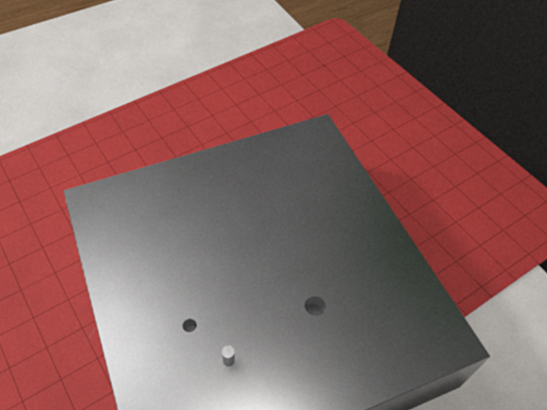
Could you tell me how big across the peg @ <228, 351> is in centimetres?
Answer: 0.7
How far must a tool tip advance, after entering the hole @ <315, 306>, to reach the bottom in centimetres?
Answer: 1.1
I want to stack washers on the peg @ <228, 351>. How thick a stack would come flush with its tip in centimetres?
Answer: 1.4
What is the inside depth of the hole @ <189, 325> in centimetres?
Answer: 0.9
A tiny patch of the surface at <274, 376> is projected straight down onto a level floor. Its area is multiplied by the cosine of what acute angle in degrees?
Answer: 0
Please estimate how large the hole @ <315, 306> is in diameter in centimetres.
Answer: 1.3
